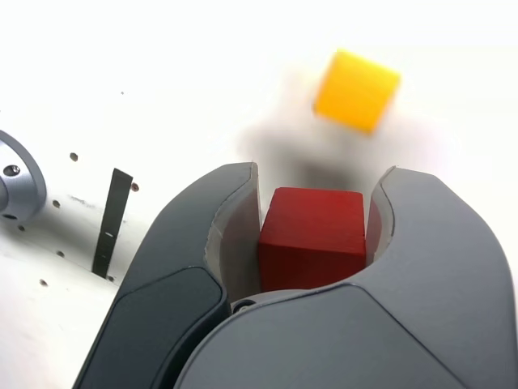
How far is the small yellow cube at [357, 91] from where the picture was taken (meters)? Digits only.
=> 0.19
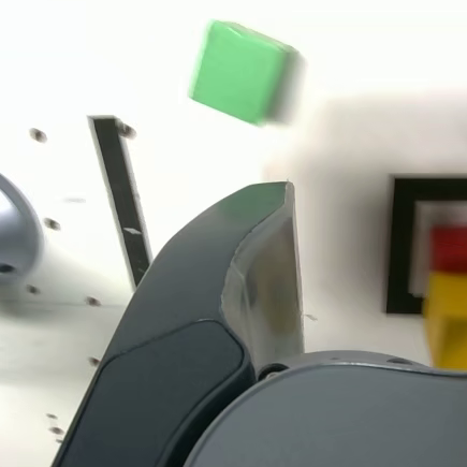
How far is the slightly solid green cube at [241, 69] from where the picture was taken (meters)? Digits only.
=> 0.20
